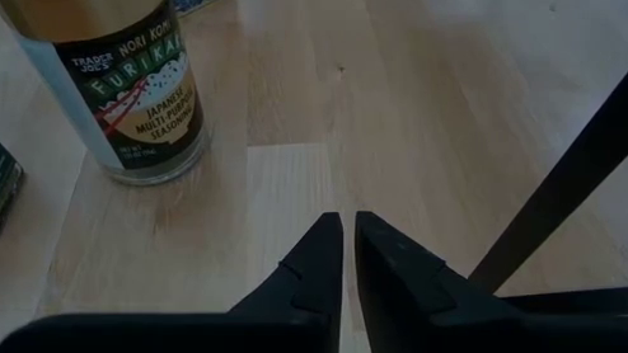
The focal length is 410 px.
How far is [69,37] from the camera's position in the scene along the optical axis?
0.141 m

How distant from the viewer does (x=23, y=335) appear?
0.035 m

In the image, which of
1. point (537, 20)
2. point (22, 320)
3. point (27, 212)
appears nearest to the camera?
point (22, 320)

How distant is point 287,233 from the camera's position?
199mm

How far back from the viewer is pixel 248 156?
0.224m

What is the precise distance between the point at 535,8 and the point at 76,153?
33.7 cm

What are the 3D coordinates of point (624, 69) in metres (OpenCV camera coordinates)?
(0.210, -0.073, 0.277)

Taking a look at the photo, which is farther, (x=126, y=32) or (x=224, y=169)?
(x=224, y=169)

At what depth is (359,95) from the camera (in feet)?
0.830

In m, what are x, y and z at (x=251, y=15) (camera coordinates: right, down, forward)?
(-0.046, -0.117, 0.296)

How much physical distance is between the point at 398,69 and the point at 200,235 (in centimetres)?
16.3

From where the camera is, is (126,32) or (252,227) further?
(252,227)

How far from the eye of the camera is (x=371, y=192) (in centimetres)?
21.4

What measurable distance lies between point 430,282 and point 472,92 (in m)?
0.218

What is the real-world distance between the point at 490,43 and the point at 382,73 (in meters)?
0.087

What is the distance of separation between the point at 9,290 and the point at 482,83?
278 millimetres

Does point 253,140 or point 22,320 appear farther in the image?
point 253,140

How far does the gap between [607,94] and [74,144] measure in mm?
323

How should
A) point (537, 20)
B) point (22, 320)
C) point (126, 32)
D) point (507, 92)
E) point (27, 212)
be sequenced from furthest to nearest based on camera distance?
point (537, 20), point (507, 92), point (27, 212), point (22, 320), point (126, 32)

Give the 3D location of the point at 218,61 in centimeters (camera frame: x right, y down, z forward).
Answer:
(-6.3, -7.5, 26.7)

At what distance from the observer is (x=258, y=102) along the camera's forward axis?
24.7 centimetres

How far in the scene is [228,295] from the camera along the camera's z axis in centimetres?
18.1

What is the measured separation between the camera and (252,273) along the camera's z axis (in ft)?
0.612
